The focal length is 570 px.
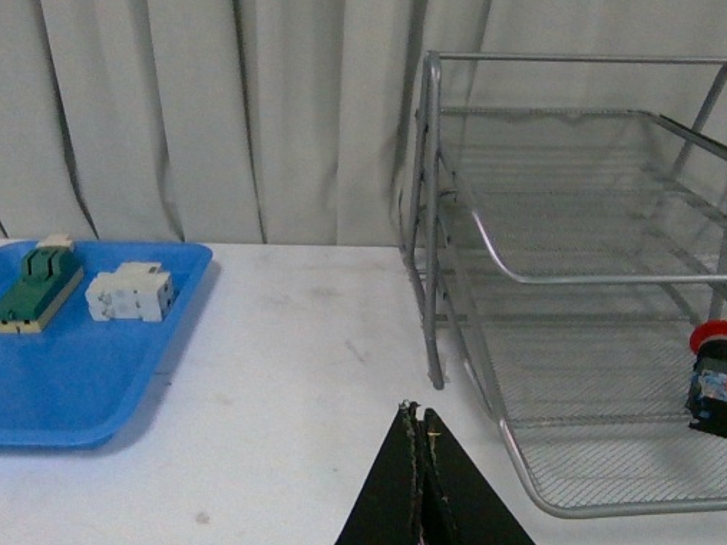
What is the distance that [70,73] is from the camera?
23.74 inches

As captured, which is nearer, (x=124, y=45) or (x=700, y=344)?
(x=700, y=344)

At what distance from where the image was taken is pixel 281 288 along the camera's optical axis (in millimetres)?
661

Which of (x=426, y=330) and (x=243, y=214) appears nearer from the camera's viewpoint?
(x=426, y=330)

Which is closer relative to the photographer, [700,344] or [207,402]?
[700,344]

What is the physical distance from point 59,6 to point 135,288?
0.958ft

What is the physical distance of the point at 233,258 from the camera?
72.7 cm

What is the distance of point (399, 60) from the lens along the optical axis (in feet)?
1.98

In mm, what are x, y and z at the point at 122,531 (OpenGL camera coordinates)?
(-161, -173, -373)

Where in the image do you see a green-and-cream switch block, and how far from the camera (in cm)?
(36,288), 56.6 cm

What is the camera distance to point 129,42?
583 mm

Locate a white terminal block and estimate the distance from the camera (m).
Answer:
(131, 294), 0.556 m

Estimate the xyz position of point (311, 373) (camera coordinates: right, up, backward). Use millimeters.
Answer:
(-48, -93, -524)

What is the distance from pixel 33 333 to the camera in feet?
1.83

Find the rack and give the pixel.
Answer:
(587, 241)

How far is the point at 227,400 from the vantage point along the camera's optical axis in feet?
1.60

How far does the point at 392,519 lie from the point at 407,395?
43.8cm

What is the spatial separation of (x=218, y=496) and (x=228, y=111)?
40.6 cm

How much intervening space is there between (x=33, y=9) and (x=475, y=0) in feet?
1.47

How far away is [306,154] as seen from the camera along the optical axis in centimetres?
67.0
